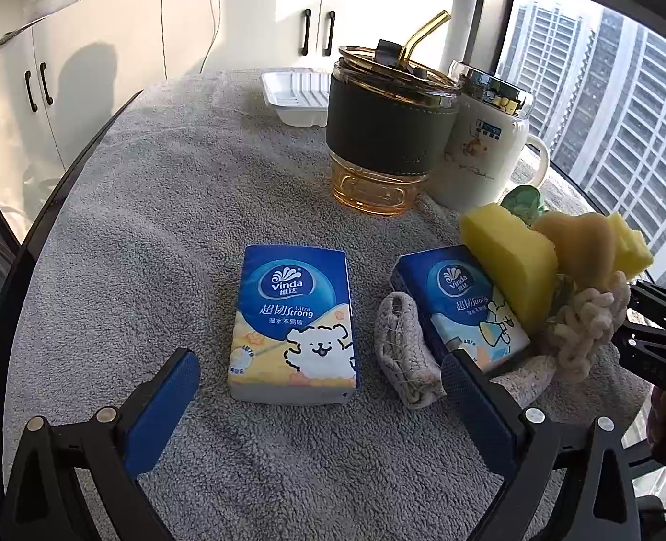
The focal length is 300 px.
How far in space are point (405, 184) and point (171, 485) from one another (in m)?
0.221

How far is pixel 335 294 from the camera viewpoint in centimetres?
13.5

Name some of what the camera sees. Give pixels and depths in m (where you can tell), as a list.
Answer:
- grey towel [169, 191]: 0.210 m
- small knitted cloth [406, 350]: 0.125 m
- white mug [483, 148]: 0.191 m
- cream noodle-textured cloth [588, 324]
- amber glass tumbler [389, 134]
- white plastic tray [296, 93]: 0.398 m

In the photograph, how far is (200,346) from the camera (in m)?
0.133

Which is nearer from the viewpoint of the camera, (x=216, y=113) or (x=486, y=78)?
(x=486, y=78)

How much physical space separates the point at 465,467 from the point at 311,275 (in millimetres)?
123

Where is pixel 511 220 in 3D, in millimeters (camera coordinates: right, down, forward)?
(100, -28, 142)

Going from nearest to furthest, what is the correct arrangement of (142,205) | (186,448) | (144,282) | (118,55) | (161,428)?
1. (161,428)
2. (186,448)
3. (144,282)
4. (142,205)
5. (118,55)

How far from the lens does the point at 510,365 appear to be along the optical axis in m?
0.131

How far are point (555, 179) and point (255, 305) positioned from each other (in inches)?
18.92

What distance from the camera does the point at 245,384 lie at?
0.345 feet

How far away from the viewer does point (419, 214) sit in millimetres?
229

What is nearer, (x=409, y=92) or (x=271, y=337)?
(x=271, y=337)

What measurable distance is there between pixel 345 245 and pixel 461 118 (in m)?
0.132

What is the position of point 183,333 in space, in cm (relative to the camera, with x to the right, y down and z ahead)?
(-7.7, 3.3, 13.6)

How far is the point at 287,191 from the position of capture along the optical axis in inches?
8.76

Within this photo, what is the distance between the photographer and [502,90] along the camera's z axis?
0.523 feet

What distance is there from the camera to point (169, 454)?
9.6 cm
